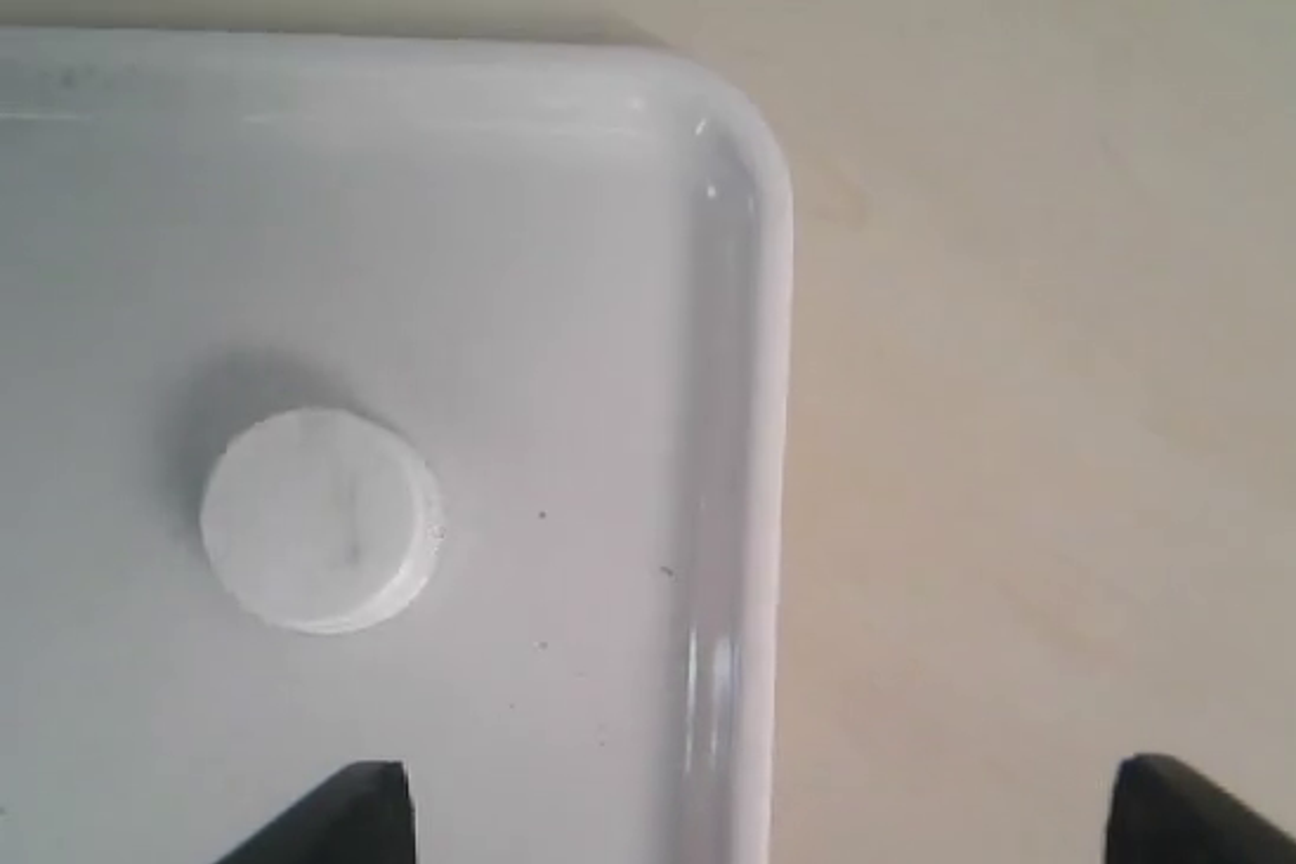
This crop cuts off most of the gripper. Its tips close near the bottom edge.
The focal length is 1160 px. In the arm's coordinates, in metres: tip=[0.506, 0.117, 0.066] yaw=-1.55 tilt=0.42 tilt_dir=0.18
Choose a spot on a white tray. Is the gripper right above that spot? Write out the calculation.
White tray: pixel (515, 253)
Where the gripper would land: (786, 728)
Gap right in the image ≈ -0.055 m
Gap up in the image ≈ 0.091 m
Image right, in the arm's axes = (cos(yaw), sin(yaw)) = (cos(-1.55), sin(-1.55)) = (0.021, -1.000)
Image up, in the arm's axes = (-sin(yaw), cos(yaw)) = (1.000, 0.021)
Move = gap right × image right + gap up × image up = -0.055 × (0.021, -1.000) + 0.091 × (1.000, 0.021) = (0.090, 0.057) m
Target = tip + move = (0.506, 0.117) + (0.090, 0.057) = (0.596, 0.174) m
Length of the move = √(0.090² + 0.057²) = 0.107 m
Lined up (within 0.02 m)? 0.107 ≥ 0.02, so no
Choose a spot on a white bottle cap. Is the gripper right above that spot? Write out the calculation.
White bottle cap: pixel (322, 508)
Where the gripper would land: (786, 728)
Gap right in the image ≈ -0.085 m
Gap up in the image ≈ 0.040 m
Image right, in the arm's axes = (cos(yaw), sin(yaw)) = (cos(-1.55), sin(-1.55)) = (0.021, -1.000)
Image up, in the arm's axes = (-sin(yaw), cos(yaw)) = (1.000, 0.021)
Move = gap right × image right + gap up × image up = -0.085 × (0.021, -1.000) + 0.040 × (1.000, 0.021) = (0.038, 0.086) m
Target = tip + move = (0.506, 0.117) + (0.038, 0.086) = (0.544, 0.203) m
Length of the move = √(0.038² + 0.086²) = 0.094 m
Lined up (within 0.02 m)? 0.094 ≥ 0.02, so no
